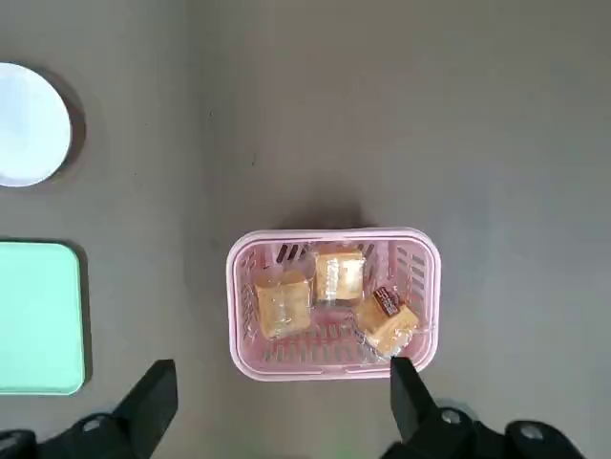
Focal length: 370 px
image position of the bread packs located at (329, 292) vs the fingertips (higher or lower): higher
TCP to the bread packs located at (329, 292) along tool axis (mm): 366
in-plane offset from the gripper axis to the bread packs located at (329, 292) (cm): right by 4, then down by 8
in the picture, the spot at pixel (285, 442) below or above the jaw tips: below
